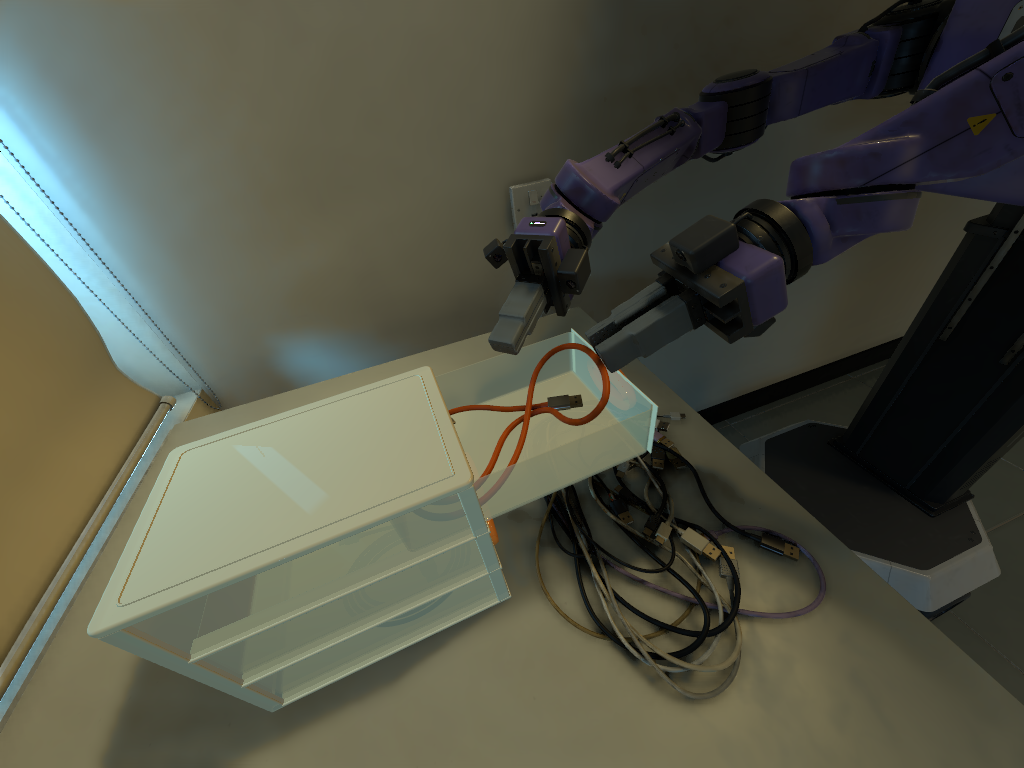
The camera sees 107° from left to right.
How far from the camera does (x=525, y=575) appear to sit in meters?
0.377

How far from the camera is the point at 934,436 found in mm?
802

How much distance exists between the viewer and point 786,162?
2.982 feet

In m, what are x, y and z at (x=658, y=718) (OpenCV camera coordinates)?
(0.110, 0.252, 0.283)

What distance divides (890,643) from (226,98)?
0.979 metres

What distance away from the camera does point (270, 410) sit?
650 mm

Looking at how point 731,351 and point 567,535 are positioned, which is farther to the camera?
point 731,351

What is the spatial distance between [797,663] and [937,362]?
82.7cm

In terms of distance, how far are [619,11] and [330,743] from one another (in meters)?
1.028

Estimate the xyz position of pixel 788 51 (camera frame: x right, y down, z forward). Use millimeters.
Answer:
(561, -674, 763)

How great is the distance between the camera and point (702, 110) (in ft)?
1.684

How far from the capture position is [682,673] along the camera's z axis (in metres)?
0.302

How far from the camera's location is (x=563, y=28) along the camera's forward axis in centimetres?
62.6

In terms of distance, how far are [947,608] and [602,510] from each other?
1.079 meters

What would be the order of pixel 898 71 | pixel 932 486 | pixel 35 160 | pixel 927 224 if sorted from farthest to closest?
pixel 927 224 > pixel 932 486 > pixel 898 71 > pixel 35 160

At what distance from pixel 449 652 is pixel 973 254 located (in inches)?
41.05

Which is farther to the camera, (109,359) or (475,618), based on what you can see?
(109,359)

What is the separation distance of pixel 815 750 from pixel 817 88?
2.562 ft

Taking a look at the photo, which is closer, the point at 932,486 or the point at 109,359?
the point at 109,359

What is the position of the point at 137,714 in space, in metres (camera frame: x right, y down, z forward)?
(-0.329, 0.290, 0.330)

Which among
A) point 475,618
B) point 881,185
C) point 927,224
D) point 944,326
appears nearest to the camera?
point 881,185

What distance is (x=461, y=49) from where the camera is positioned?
0.600m

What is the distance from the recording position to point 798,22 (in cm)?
73.8
